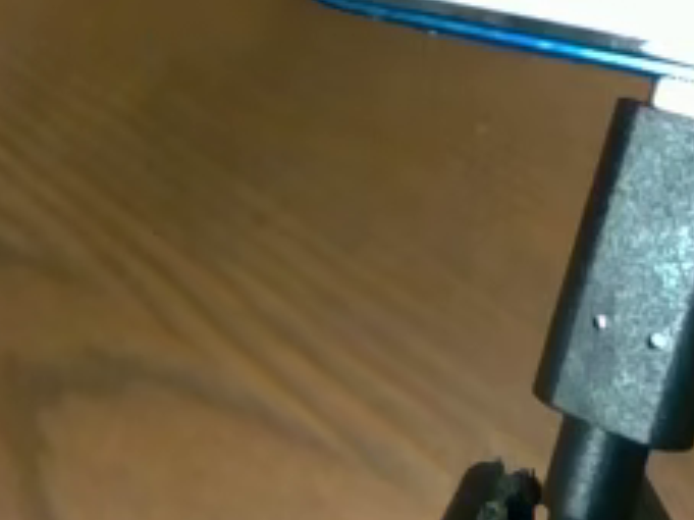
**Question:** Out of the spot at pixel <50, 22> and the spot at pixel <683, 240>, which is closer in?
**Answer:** spot at pixel <683, 240>

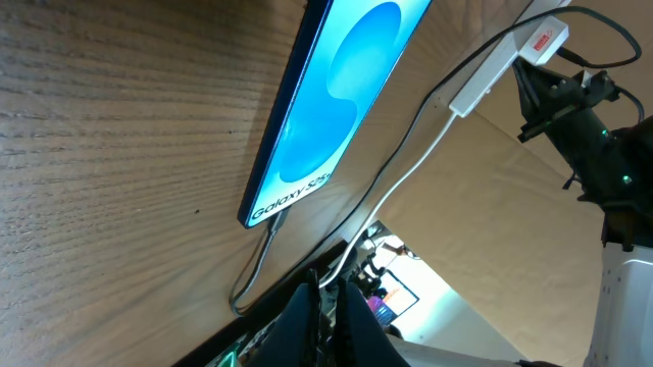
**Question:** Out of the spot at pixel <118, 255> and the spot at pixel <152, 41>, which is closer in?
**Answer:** spot at pixel <152, 41>

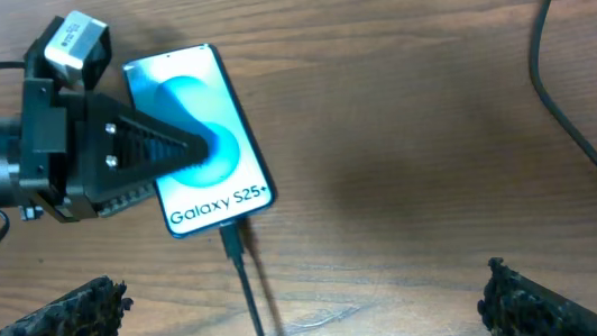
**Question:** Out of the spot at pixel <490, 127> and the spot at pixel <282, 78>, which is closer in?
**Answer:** spot at pixel <490, 127>

